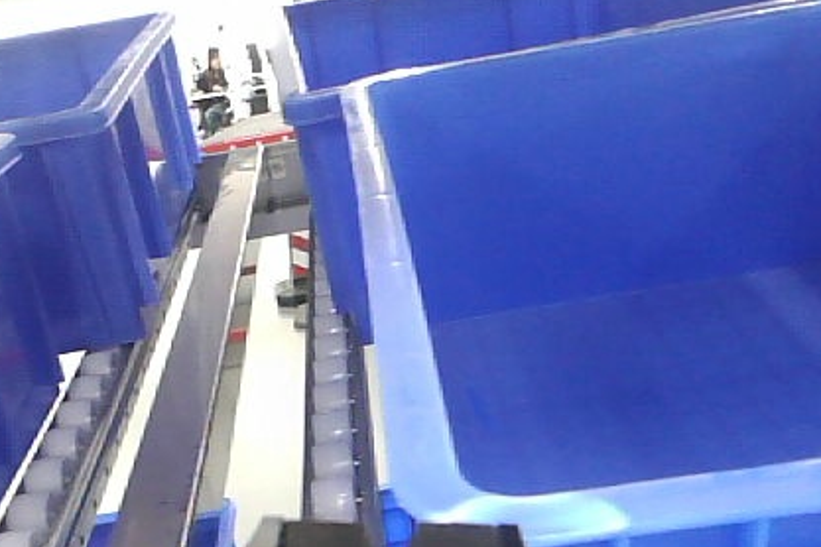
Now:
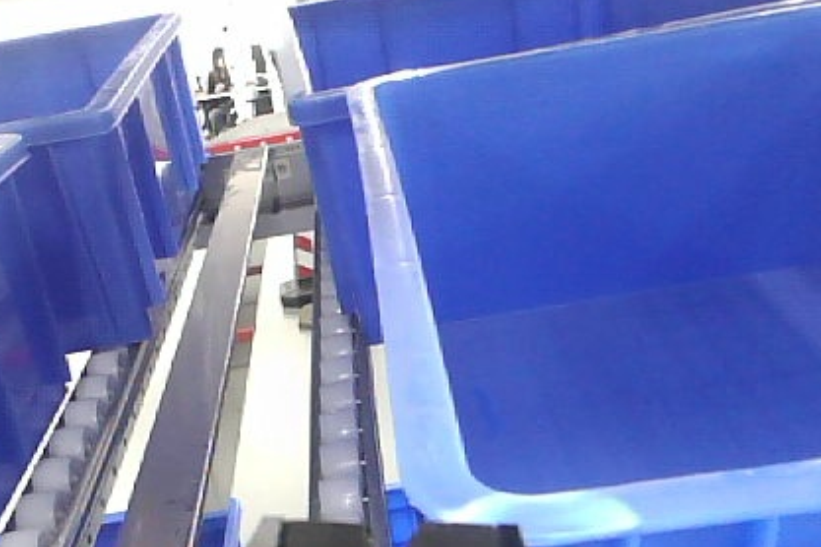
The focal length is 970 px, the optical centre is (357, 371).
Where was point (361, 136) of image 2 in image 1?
[354, 136]
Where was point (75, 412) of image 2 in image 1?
[68, 412]
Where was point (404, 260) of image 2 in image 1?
[396, 260]
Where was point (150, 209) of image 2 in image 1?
[144, 209]
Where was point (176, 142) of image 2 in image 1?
[170, 142]
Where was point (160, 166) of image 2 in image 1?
[154, 165]
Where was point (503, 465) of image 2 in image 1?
[494, 466]
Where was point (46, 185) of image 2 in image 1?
[38, 185]
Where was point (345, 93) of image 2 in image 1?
[339, 92]
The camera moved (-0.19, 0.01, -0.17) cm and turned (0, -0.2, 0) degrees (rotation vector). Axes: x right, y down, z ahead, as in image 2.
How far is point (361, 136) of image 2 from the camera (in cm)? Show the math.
In image 1: (354, 136)
Lens distortion: small
Without the rotation = (354, 136) rotated by (0, 0.2, 0) degrees = (357, 136)
Parallax in x = 357 − 361 = -4 px, too small to triangulate
Estimated depth ≈ 45.7 cm
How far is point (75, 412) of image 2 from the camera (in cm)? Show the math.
In image 1: (68, 412)
Lens distortion: small
Without the rotation = (68, 412) rotated by (0, 0.2, 0) degrees = (72, 412)
Parallax in x = 72 − 75 = -3 px, too small to triangulate
Estimated depth ≈ 62.2 cm
